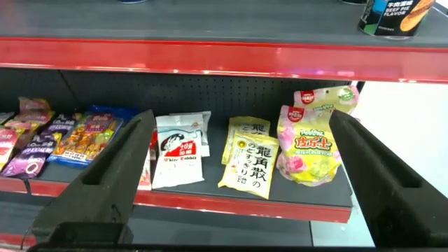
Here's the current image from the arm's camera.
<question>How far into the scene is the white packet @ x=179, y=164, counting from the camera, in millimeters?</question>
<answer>626 mm</answer>
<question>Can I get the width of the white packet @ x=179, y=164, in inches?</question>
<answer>4.6 in</answer>
